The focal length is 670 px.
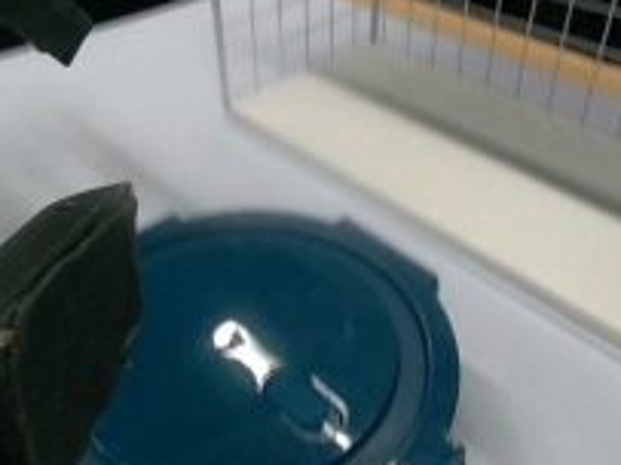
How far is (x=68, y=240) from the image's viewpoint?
0.259 feet

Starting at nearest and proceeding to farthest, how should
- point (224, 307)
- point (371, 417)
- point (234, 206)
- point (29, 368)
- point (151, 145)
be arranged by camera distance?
point (29, 368) → point (371, 417) → point (224, 307) → point (234, 206) → point (151, 145)

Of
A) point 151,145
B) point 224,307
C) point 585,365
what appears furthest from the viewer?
point 151,145

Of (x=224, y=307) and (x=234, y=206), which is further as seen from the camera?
(x=234, y=206)

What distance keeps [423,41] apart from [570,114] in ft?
0.49

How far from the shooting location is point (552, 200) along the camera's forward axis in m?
0.37

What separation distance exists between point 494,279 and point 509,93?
188 millimetres

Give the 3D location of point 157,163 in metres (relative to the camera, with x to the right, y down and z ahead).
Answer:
(-0.098, -0.045, 0.430)

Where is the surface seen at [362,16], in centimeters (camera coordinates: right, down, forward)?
(4.7, -19.3, 58.4)

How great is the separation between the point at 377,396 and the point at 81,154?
30.6 cm

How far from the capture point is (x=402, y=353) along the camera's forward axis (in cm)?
22.1

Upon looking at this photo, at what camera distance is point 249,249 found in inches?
10.25

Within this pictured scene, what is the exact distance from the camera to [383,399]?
0.21 meters

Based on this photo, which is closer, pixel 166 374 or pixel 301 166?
pixel 166 374

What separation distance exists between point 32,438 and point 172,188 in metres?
0.35

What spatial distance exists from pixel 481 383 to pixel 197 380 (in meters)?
0.14

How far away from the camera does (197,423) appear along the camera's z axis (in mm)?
201

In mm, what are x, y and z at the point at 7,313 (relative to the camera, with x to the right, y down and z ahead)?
(-29, 8, 66)

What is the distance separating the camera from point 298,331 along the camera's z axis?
22.7 centimetres

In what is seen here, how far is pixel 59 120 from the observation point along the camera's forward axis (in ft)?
1.55

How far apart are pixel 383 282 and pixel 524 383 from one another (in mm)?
95

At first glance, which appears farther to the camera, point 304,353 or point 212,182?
point 212,182

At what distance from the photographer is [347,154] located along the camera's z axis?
0.41 meters
